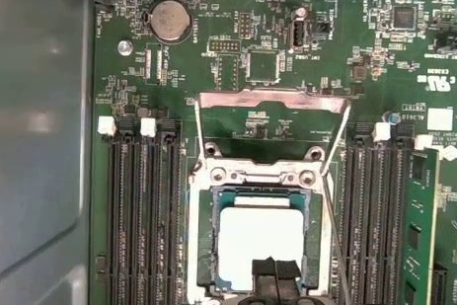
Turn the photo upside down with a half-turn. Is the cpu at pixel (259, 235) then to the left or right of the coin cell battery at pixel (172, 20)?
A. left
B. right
A

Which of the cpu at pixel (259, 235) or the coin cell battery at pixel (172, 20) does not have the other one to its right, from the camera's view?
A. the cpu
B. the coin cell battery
A

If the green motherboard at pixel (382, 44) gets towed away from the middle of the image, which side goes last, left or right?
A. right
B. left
B

